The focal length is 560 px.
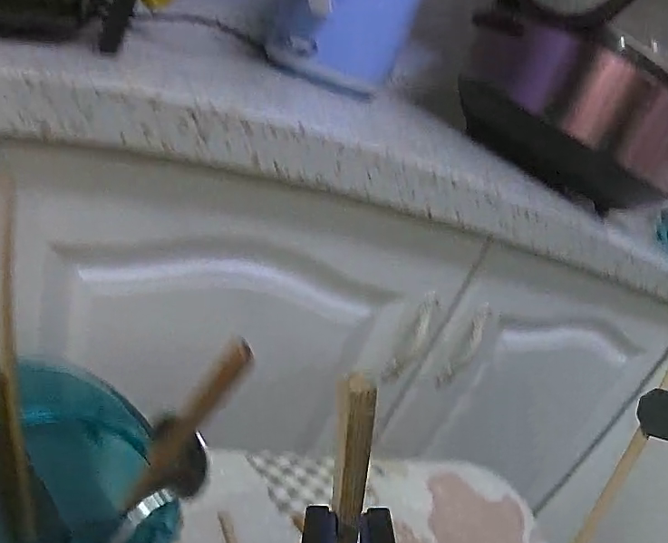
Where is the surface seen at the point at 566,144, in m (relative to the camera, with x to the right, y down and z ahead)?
(0.262, -0.156, 0.595)

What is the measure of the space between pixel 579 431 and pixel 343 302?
20.39 inches

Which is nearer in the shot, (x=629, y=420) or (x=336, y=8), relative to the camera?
(x=336, y=8)

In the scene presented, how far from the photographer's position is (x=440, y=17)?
0.83 metres

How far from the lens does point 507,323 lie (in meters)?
0.59

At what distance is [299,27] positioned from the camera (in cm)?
59.8

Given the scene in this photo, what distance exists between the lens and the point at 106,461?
0.882 ft

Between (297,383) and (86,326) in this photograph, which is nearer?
(86,326)

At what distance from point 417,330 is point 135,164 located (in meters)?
0.31

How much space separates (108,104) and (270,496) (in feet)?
1.02

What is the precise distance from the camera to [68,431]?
266mm

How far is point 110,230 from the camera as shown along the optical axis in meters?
0.40

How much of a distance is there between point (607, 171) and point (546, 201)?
116mm

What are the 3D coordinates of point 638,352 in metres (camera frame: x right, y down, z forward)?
(0.439, 0.098, 0.717)

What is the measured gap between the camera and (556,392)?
70.5 cm

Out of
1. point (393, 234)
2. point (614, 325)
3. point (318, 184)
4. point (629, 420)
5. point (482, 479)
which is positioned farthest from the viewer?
point (629, 420)

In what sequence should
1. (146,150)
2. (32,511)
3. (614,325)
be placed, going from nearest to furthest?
1. (32,511)
2. (146,150)
3. (614,325)

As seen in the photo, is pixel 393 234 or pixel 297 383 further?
pixel 297 383

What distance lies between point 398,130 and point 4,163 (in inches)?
13.76

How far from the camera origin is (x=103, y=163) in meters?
0.37

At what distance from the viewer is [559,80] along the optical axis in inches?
24.01

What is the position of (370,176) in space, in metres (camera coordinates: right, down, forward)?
(0.027, -0.073, 0.420)

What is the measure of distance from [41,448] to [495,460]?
2.158ft
